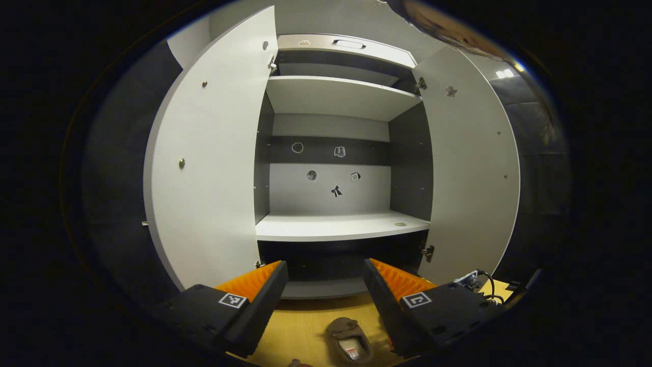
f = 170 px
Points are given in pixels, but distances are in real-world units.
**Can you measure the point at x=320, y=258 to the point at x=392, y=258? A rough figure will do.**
Around 278 mm.

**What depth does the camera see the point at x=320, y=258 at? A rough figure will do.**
Around 557 mm.

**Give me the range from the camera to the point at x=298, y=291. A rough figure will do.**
345 mm from the camera.

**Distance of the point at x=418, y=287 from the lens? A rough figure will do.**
80 mm from the camera.

